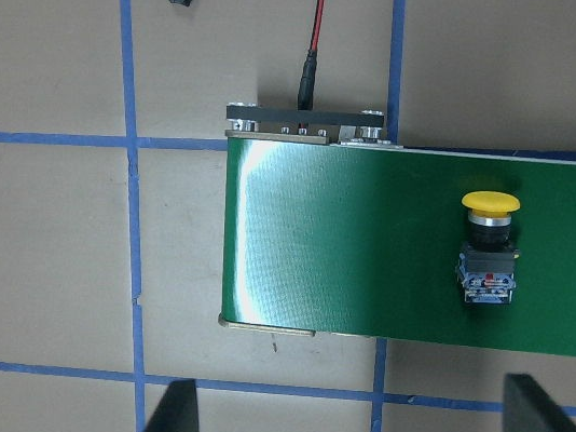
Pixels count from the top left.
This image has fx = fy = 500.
What's the camera depth reading for pixel (479, 34) in centimetres?
=> 40.7 centimeters
30 centimeters — is pixel (279, 346) closer than that to the camera?
=> no
how far away is pixel (408, 304) from the camera in this shot
Use centimetres.
=> 38.5 centimeters
Please compare pixel (63, 296) and pixel (273, 65) and say which is nearer to the camera.
=> pixel (273, 65)
